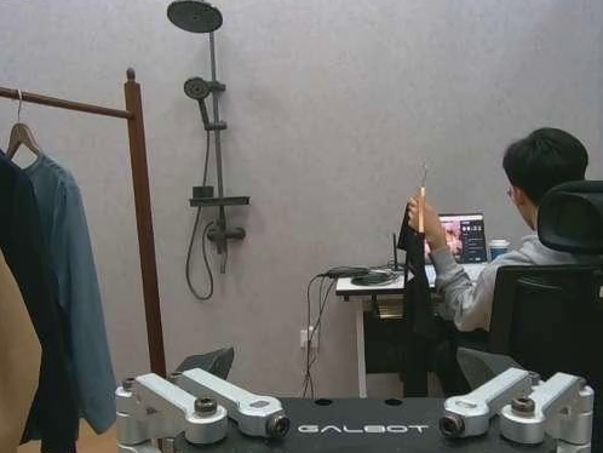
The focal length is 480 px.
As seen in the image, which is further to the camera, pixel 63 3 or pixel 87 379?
pixel 63 3

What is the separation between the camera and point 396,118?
2.34 metres

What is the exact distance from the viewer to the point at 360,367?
2169 millimetres

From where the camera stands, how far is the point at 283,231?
8.017 ft

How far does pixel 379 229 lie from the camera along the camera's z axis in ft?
7.82

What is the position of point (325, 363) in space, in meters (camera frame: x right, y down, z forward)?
(0.125, 0.715, 2.432)

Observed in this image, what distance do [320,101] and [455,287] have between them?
1348mm

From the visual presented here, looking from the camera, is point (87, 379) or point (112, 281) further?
point (112, 281)

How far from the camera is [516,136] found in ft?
7.25

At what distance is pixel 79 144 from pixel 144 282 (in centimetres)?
126.5

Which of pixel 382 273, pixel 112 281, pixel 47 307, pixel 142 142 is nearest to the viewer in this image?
pixel 47 307

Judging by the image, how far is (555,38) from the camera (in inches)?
87.68

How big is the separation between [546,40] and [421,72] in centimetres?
60.3

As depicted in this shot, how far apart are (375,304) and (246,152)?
1043 millimetres

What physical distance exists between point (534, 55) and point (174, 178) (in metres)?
1.88

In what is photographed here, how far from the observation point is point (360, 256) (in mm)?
2404

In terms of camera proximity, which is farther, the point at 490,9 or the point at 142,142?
the point at 490,9

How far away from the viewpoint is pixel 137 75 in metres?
2.47

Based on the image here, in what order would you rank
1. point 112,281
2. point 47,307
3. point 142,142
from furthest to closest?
1. point 112,281
2. point 142,142
3. point 47,307

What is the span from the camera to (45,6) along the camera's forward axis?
2.52 meters

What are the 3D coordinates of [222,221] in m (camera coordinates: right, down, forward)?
(-0.393, -0.026, 2.404)

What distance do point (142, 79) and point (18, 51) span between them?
692 mm

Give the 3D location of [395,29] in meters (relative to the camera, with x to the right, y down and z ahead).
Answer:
(0.458, -0.954, 2.315)
